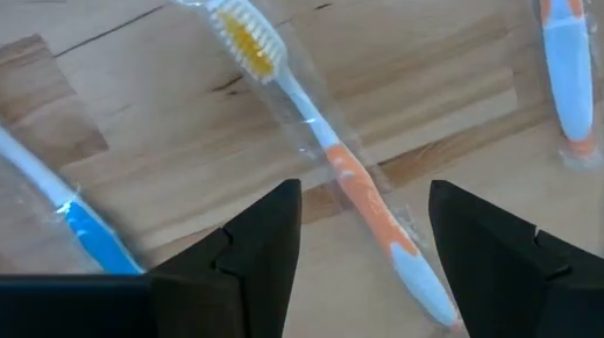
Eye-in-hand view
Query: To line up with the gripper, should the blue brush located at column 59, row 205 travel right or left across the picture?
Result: Right
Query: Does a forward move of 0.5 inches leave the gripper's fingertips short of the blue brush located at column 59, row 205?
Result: Yes
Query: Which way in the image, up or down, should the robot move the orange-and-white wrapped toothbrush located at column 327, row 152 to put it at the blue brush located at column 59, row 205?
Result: Down
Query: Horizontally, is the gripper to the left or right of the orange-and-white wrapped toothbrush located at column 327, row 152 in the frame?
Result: Right
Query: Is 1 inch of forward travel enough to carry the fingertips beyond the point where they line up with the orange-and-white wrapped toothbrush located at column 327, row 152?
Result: No
